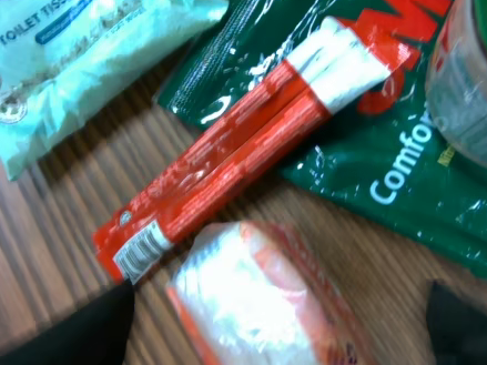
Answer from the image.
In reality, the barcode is 1.3cm wide.
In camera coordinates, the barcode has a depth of 14.9cm.
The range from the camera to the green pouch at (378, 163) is 13.5cm.
